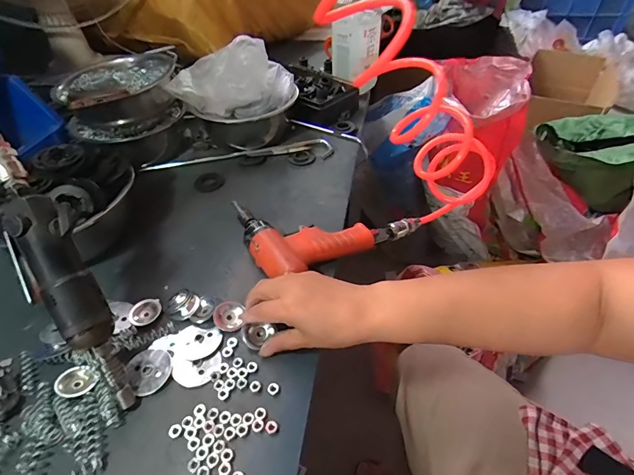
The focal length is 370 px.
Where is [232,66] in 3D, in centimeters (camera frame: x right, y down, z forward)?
(-13.5, -27.4, 59.2)

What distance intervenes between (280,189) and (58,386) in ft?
1.183

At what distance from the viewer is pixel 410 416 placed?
51.6cm

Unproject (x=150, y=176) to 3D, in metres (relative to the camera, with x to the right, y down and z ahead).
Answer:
(-0.282, -0.103, 0.627)

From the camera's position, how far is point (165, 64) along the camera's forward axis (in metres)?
0.632

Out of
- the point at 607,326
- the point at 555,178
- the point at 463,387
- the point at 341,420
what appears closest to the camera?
the point at 607,326

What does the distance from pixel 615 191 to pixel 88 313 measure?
1.138 meters

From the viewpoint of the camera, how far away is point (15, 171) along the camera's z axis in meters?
0.319

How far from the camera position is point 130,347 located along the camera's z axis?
1.228ft

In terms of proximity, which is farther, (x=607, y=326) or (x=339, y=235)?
(x=339, y=235)

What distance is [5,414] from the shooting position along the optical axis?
33.7cm

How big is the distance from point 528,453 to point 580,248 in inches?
30.05

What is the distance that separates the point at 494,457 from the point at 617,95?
2.567m

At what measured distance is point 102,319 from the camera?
13.03 inches

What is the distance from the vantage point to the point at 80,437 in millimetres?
315

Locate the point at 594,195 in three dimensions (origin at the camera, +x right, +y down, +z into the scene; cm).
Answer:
(71.8, -10.8, 95.7)

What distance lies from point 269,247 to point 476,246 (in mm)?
881

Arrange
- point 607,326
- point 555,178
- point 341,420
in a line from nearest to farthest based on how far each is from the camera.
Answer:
point 607,326
point 341,420
point 555,178

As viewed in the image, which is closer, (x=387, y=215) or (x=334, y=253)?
(x=334, y=253)

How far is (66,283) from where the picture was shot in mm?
318

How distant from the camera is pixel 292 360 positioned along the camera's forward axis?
36.4 cm

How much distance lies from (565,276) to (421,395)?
0.289 meters

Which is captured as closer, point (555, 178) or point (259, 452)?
point (259, 452)
